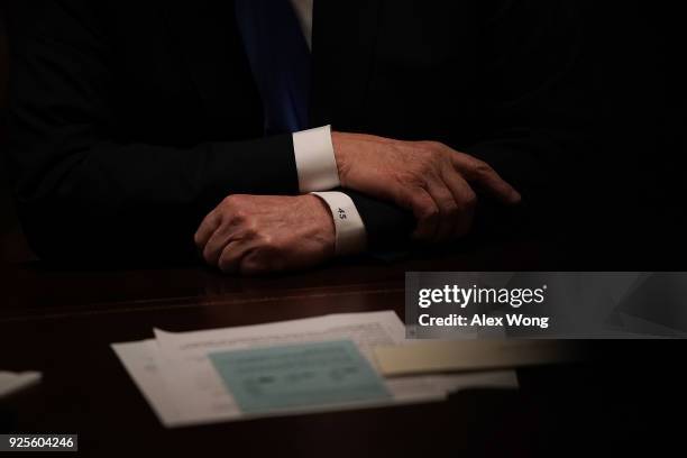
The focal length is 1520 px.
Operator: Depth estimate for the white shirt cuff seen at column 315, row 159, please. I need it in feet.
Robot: roughly 6.1 feet
